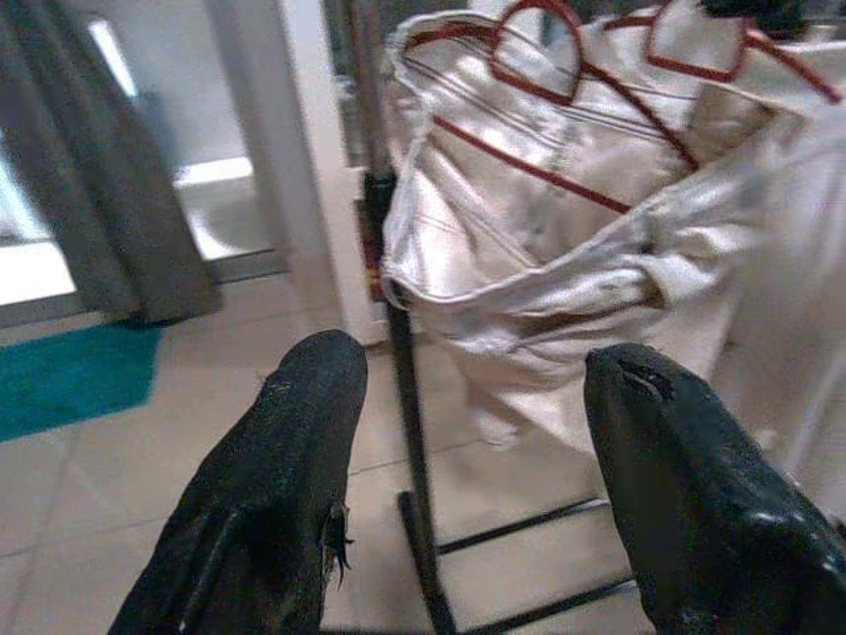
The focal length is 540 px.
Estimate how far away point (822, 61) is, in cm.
42.7
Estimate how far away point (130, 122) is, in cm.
101.0
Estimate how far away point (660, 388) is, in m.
0.074
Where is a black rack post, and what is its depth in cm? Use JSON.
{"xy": [372, 99], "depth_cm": 36.5}
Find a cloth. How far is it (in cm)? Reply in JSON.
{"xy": [524, 277], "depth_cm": 35.7}
